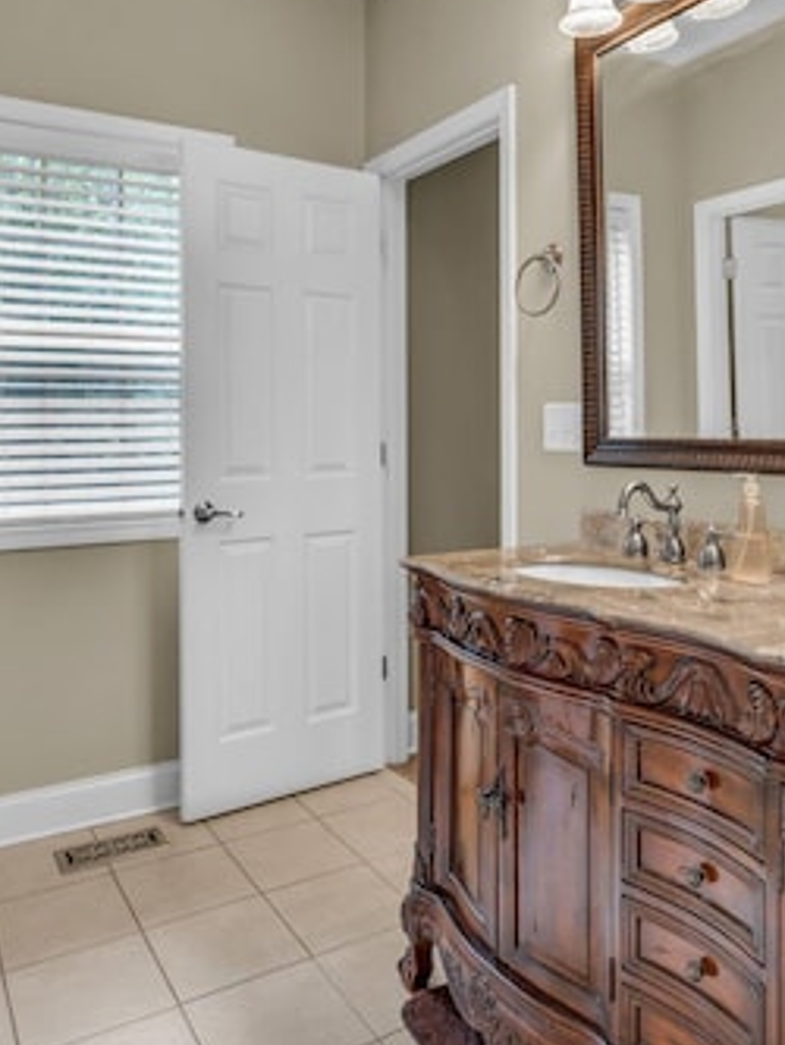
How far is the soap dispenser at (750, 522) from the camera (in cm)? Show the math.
Edge pixels: (751, 473), (751, 583)
Actual size: about 20.7 cm
Size in the image = 583 - 473 = 110 px
Focal length: about 860 px
Depth = focal length * actual size / size in the image = 860 * 20.7 / 110 = 161.8 cm
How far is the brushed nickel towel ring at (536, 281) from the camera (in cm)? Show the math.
Edge pixels: (544, 246), (540, 318)
Actual size: about 19.3 cm
Size in the image = sqrt((544 - 540)^2 + (318 - 246)^2) = 72 px
Depth = focal length * actual size / size in the image = 860 * 19.3 / 72 = 230.5 cm
